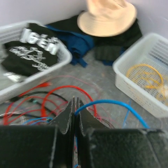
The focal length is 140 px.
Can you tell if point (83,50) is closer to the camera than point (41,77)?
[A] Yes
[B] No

[B]

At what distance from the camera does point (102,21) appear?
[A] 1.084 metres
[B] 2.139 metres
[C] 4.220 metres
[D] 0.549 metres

[D]

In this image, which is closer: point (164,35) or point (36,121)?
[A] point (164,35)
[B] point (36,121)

[B]

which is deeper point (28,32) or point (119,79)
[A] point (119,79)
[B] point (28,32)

[A]

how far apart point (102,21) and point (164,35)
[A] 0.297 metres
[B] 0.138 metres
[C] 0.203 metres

[A]

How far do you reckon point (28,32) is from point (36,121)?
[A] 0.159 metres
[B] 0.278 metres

[B]

